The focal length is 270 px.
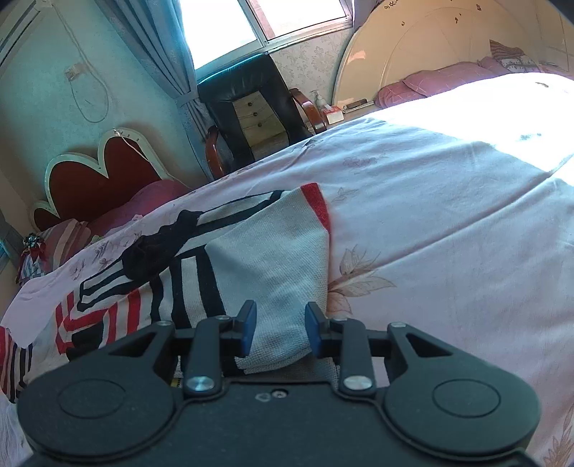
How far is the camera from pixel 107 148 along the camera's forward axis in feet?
4.467

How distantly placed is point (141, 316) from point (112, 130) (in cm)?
157.8

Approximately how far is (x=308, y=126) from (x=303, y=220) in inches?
50.32

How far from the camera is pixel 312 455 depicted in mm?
38

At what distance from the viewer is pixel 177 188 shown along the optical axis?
5.127 feet

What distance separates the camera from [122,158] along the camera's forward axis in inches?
56.06

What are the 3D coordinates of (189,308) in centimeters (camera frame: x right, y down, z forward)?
(-8.5, 6.0, 23.5)

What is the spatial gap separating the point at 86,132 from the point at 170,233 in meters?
1.649

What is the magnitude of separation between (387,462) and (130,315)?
30.5 cm

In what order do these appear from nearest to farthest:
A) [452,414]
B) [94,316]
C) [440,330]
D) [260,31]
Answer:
[452,414] → [440,330] → [94,316] → [260,31]

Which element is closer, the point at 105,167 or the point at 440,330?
the point at 440,330

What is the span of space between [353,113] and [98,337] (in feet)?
4.997

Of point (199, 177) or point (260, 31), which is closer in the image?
point (260, 31)

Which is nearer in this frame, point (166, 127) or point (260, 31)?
point (260, 31)

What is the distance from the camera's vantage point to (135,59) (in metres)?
1.104

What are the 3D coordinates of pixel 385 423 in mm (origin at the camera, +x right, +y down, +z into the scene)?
(22, 38, 44)

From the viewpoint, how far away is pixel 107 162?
1.420 meters

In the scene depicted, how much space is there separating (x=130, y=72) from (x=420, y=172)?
65.43 inches

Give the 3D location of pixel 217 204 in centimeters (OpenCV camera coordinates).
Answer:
(-9.0, -5.7, 37.0)

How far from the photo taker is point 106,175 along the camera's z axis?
1469 millimetres

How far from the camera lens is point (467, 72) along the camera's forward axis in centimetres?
106.0

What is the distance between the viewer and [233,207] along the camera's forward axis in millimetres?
338

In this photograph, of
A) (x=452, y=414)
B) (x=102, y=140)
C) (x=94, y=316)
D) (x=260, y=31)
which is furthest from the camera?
(x=102, y=140)
